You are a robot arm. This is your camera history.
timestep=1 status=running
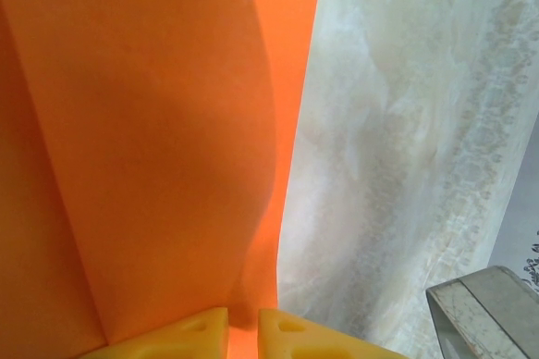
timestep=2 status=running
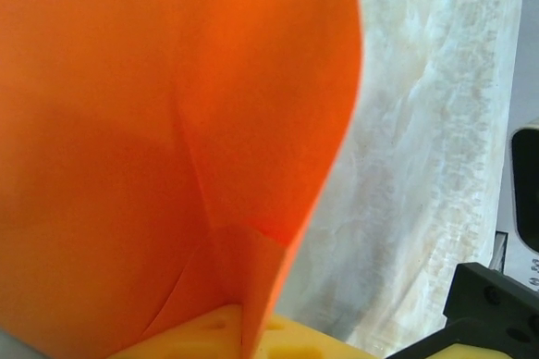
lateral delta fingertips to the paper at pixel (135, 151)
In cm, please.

2.0 centimeters to the left

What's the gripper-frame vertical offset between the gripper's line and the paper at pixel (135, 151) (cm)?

4.9 centimeters up

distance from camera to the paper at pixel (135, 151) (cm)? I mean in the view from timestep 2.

around 6.8 centimeters

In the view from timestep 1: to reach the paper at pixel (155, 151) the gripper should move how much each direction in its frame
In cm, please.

1.6 centimeters to the left, 5.0 centimeters up, 0.9 centimeters back

